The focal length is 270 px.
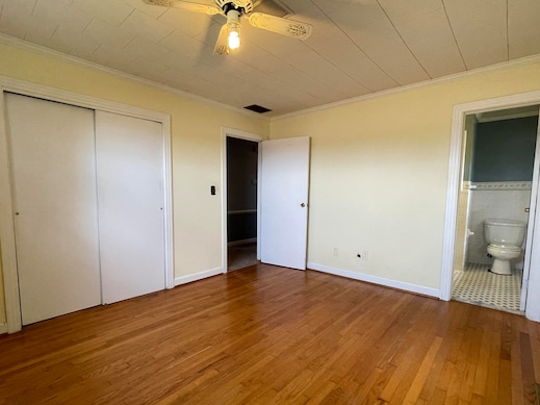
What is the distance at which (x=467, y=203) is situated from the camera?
14.4ft

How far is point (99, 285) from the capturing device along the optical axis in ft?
8.57

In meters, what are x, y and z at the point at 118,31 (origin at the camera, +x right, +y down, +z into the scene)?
(-1.12, -1.25, 2.02)

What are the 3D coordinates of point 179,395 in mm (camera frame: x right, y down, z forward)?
(-530, 1124, 1474)

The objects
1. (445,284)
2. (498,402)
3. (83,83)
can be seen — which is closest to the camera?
(498,402)

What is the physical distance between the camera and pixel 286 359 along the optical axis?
6.02 ft

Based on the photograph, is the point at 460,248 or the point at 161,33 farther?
the point at 460,248

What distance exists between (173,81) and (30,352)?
2733mm

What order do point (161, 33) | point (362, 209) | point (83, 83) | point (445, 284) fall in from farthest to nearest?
point (362, 209) > point (445, 284) > point (83, 83) > point (161, 33)

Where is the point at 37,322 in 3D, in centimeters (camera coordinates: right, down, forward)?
(-206, 106, 223)

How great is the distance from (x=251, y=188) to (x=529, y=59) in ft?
15.9

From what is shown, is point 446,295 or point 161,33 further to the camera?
point 446,295

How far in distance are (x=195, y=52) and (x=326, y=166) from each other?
2.22 metres

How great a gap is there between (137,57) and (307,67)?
153 cm

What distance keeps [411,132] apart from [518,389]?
8.08 ft

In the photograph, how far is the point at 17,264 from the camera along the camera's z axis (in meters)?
2.12

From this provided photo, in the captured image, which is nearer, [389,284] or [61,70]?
[61,70]

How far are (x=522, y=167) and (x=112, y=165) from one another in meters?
5.51

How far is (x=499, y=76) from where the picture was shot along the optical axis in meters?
2.68

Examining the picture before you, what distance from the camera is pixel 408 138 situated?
10.5ft

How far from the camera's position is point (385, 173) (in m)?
3.36

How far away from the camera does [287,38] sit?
213 cm

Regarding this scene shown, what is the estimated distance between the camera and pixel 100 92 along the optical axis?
2609mm
